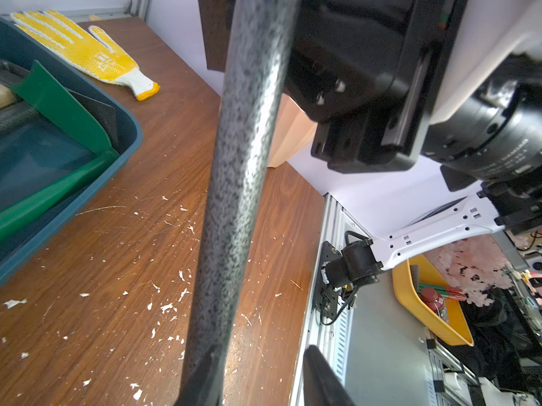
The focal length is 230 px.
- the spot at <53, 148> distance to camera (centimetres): 33
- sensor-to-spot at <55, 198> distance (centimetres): 26
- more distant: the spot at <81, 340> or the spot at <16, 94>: spot at <16, 94>
